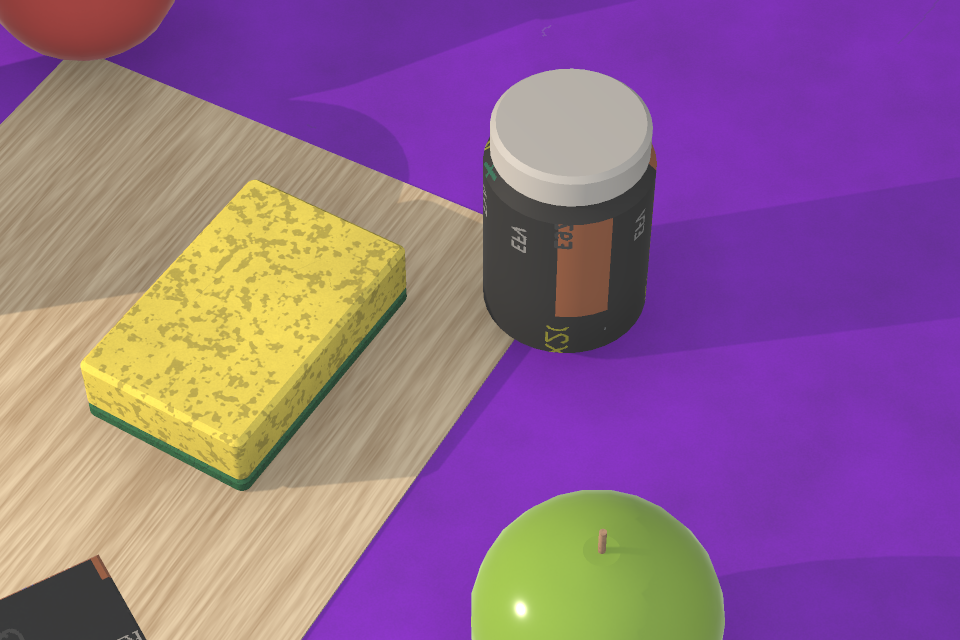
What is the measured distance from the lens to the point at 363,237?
84.8cm

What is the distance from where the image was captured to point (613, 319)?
835 millimetres

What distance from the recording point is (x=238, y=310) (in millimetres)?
825

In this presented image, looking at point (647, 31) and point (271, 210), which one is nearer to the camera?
point (271, 210)

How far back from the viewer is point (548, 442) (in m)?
0.82

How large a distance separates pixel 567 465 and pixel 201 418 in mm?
133

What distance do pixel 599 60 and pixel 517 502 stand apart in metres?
0.23

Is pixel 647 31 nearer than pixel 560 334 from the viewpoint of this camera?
No

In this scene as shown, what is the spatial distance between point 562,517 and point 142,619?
160mm

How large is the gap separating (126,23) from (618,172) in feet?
0.80

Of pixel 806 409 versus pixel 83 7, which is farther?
pixel 83 7

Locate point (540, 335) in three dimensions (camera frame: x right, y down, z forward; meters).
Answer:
(0.023, 0.006, 0.836)

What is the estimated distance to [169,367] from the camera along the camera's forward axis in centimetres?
80.8

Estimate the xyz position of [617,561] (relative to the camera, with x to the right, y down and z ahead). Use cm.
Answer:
(4.3, 7.5, 69.9)

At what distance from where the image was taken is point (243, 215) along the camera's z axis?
33.66 inches

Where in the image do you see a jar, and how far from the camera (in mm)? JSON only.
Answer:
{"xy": [567, 210], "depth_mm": 787}

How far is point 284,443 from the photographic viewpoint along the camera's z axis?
0.82 meters

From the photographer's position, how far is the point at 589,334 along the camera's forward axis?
83.5 centimetres
